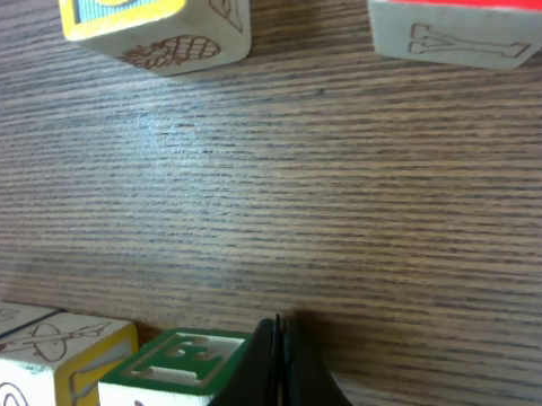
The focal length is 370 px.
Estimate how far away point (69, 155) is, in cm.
11.5
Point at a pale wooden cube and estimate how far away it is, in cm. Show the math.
Location: (173, 37)
Edge pixels: (67, 37), (251, 37)
Span in pixels = 251 - 67 = 184 px
True span ≈ 4.0 cm
Distance from the camera = focal length * true span / span in pixels = 370 * 4.0 / 184 = 8.0 cm
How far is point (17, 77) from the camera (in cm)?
11.9
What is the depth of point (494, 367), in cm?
8.4
